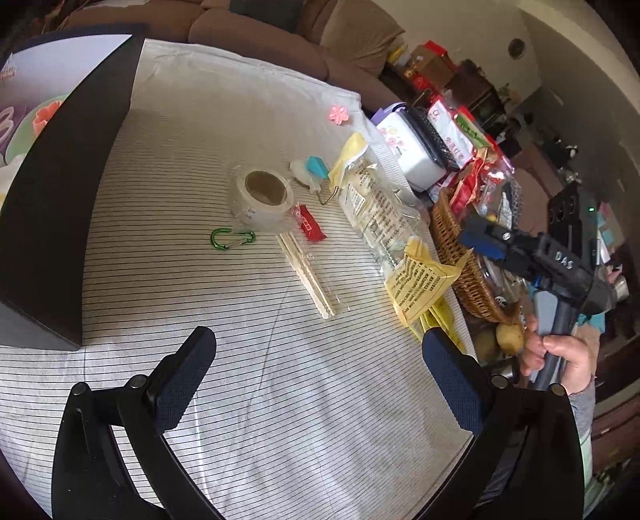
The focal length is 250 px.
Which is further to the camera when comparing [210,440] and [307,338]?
[307,338]

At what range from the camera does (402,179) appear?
1.501 ft

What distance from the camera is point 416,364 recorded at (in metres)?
0.266

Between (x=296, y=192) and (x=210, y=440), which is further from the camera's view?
(x=296, y=192)

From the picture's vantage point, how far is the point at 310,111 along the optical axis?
0.433 m

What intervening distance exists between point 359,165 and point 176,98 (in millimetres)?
271

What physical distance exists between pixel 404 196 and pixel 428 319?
21.5 centimetres

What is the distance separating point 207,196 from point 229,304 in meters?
0.107

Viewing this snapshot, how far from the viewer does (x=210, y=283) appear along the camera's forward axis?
0.180m

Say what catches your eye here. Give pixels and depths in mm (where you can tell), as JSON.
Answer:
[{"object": "tape roll", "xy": [262, 198], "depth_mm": 219}, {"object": "striped tablecloth", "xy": [200, 280], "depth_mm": 176}, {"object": "wicker basket", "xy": [464, 272]}, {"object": "red sachet", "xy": [310, 228], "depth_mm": 266}, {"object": "green carabiner", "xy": [231, 238], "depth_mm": 213}, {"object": "yellow printed packet", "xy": [420, 286]}]

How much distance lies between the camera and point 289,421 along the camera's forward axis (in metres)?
0.159

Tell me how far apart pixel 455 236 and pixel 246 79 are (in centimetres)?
48.1

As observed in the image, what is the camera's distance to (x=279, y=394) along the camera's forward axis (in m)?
0.167

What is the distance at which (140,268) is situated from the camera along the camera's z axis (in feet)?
0.494

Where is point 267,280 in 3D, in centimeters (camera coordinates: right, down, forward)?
(-4.4, 1.9, 21.2)

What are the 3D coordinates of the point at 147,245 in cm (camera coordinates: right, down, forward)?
(-13.4, -1.0, 16.1)

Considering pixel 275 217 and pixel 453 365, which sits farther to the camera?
pixel 275 217

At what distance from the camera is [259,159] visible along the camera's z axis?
0.918 ft
